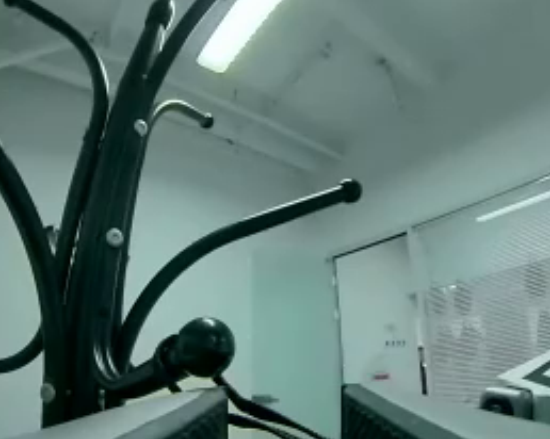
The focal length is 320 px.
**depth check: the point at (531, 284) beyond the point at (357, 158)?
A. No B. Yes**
A

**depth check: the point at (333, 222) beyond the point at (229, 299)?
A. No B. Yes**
B

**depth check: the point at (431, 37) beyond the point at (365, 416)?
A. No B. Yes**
B

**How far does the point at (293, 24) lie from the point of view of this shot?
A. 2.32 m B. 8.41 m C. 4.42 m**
A

